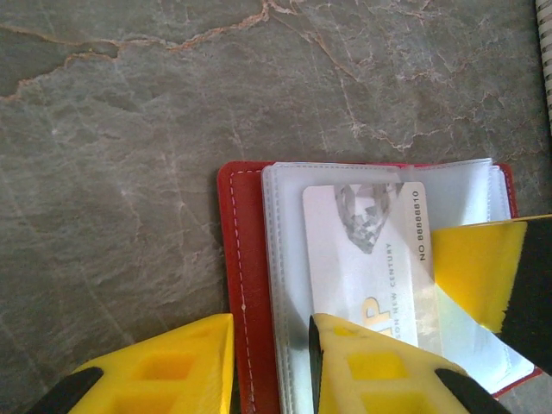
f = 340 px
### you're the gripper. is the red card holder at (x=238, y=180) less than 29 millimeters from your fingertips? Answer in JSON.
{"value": false}

